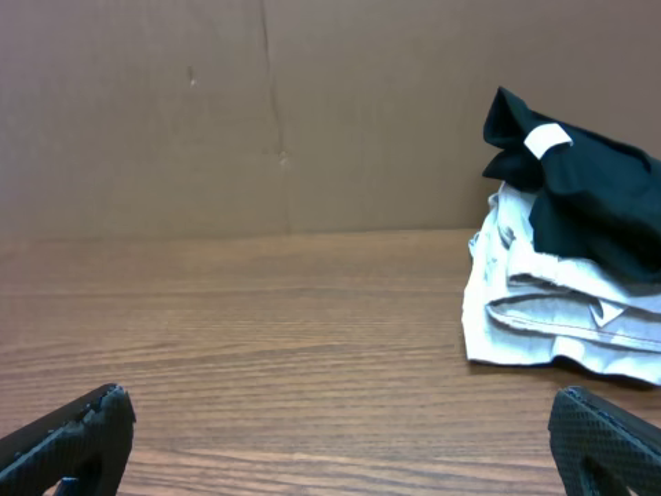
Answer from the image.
Q1. What lateral correction lines the TCP up with the small white tag at (547, 135)? Measure in cm. Reply in plain English.
A1. It's 17 centimetres to the right.

Q2. By how much should the gripper move forward to bring its tips level with the small white tag at (547, 135)? Measure in cm. Reply in plain English.
A2. I'd say 30 centimetres.

